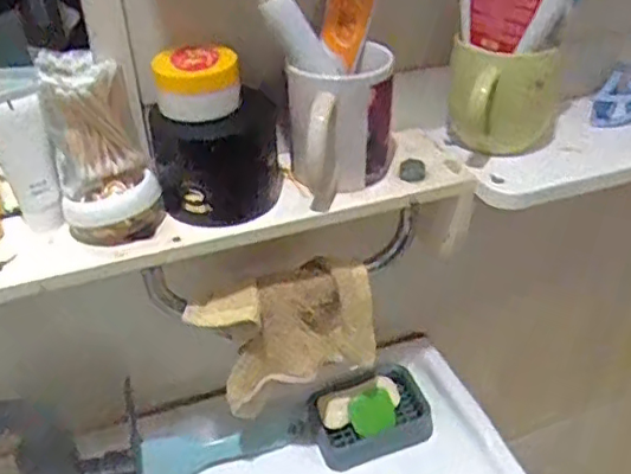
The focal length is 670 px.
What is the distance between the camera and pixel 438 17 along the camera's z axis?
51.5 cm

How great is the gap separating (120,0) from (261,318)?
249mm

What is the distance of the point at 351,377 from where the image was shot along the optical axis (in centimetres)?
69.0

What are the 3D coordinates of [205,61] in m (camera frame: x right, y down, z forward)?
(-0.075, -0.120, 0.462)

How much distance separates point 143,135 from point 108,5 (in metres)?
0.089

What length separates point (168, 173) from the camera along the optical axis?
1.567ft

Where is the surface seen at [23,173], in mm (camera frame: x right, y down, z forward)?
(-199, -43, 459)

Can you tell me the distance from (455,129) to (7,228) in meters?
0.363

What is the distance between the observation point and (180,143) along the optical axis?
468 millimetres

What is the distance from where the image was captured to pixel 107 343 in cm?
64.6

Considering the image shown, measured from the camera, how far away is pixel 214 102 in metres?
0.453

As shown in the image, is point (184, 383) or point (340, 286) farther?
point (184, 383)

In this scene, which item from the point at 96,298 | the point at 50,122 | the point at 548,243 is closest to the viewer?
the point at 50,122

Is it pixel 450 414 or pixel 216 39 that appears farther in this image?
pixel 450 414

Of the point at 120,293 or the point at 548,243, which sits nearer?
the point at 120,293

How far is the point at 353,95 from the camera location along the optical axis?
464 mm

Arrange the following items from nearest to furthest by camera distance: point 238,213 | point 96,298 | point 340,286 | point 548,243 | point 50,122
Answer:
point 50,122, point 238,213, point 340,286, point 96,298, point 548,243

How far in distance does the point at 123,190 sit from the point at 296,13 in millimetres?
170

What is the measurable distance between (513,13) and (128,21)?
27.0 centimetres

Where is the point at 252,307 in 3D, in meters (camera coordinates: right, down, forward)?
(-0.049, 0.055, 0.527)

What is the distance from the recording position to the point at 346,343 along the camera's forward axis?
60.0 cm

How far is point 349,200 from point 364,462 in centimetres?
28.5

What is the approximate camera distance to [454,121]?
0.565 m
